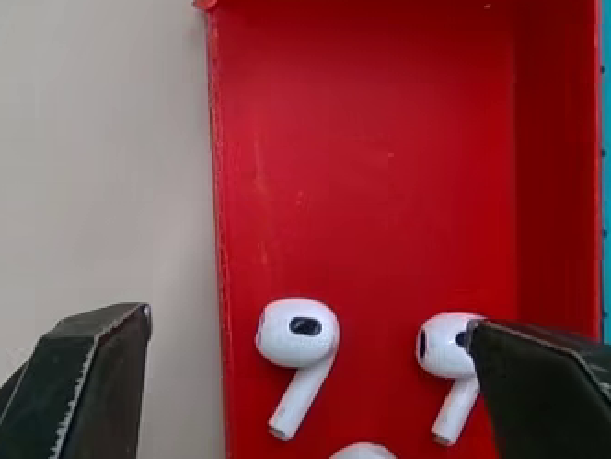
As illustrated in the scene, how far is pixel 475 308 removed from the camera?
6.29 inches

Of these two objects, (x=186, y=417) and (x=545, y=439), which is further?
(x=186, y=417)

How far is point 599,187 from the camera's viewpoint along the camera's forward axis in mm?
142

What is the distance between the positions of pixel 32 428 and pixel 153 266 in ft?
0.266

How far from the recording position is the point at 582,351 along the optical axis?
79 millimetres

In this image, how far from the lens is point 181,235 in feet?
0.477

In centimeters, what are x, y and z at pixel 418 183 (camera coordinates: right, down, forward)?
(2.4, -0.9, 15.7)

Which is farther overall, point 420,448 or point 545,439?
point 420,448

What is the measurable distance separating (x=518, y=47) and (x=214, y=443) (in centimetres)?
10.5

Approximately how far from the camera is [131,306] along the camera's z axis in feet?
0.362

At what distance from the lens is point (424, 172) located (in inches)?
6.19

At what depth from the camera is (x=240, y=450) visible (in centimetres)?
14.5

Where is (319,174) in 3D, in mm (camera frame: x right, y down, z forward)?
(3, -11, 151)

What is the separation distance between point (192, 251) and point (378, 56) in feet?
0.183

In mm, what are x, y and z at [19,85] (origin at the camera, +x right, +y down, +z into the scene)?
(-55, -28, 139)

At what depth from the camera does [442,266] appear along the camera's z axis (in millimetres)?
158

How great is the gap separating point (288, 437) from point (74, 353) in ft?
0.261

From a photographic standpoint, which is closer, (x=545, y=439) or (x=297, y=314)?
(x=545, y=439)

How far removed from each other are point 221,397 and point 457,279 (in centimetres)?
5.6

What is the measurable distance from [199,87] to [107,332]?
78 millimetres

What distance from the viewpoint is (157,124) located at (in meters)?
0.145
